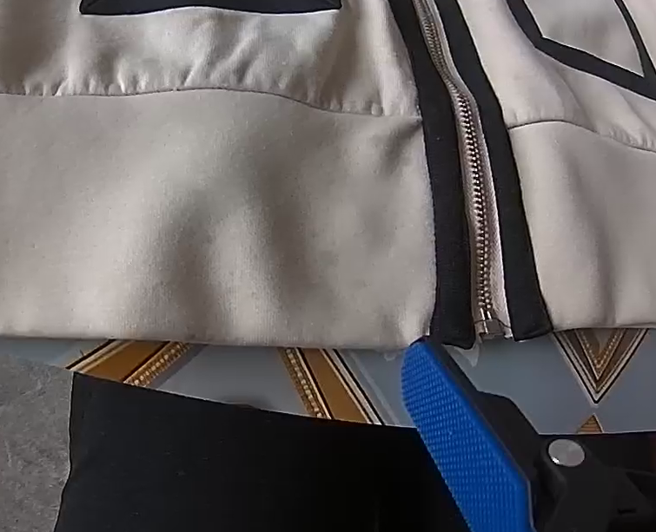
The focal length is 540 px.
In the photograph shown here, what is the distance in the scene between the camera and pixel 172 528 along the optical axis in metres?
0.199

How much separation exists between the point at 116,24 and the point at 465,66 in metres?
0.158

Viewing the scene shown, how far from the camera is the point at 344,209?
0.184 metres

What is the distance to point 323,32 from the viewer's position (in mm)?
204

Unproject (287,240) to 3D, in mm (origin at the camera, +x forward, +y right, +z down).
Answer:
(174, -13, -8)

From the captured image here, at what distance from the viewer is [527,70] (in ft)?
0.738

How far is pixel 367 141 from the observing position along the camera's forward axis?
7.66 inches

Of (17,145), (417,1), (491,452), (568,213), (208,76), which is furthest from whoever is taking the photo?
(417,1)

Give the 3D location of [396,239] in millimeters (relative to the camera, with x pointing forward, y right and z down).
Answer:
(186, 24, -9)

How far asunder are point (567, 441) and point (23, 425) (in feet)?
2.090

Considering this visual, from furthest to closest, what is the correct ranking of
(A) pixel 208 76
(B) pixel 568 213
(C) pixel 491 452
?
(B) pixel 568 213 → (A) pixel 208 76 → (C) pixel 491 452

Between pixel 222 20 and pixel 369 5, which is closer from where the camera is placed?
pixel 222 20

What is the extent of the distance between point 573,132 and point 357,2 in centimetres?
11.3

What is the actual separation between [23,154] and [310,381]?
127 millimetres

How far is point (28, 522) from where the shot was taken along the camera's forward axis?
51.0 centimetres

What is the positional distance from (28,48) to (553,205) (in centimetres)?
22.1

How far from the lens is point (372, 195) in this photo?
18.9 cm

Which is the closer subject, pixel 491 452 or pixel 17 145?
pixel 491 452

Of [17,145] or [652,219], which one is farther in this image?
[652,219]

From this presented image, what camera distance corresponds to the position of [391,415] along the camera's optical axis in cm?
18.2

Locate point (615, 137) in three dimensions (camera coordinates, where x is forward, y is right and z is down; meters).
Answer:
(0.232, 0.146, -0.056)

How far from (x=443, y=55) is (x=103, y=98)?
0.153 meters

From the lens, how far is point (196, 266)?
0.162 m
